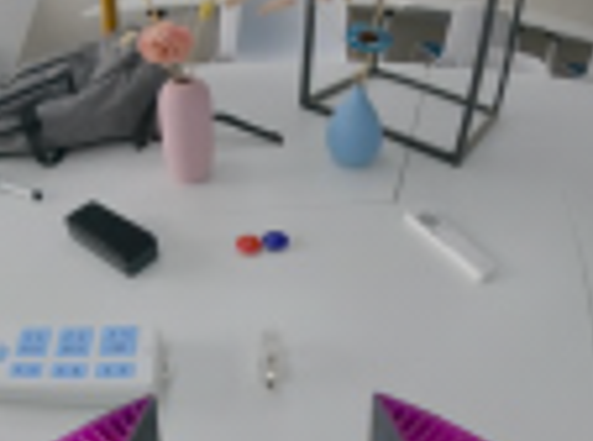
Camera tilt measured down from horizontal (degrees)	37°
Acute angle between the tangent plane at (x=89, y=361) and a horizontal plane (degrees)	2°
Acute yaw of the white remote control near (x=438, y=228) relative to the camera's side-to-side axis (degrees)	62°
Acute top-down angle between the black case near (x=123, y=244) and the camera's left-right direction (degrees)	30°
